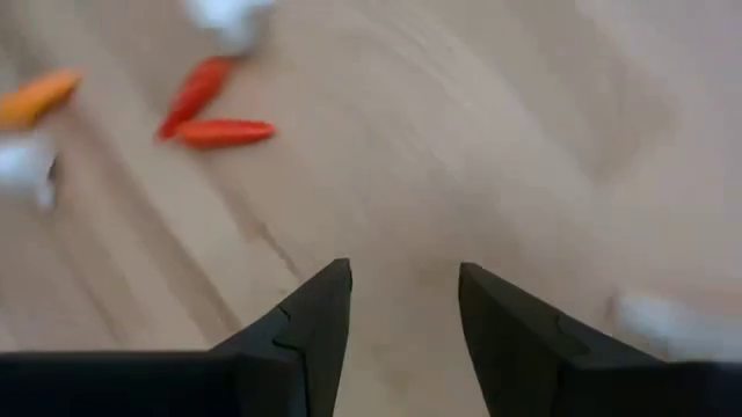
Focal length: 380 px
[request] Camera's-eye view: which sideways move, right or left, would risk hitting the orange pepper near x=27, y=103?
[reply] Left
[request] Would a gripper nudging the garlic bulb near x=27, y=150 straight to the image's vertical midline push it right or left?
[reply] Right
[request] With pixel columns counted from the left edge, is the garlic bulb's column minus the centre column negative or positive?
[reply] Negative
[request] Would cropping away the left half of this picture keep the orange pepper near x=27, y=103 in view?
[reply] No
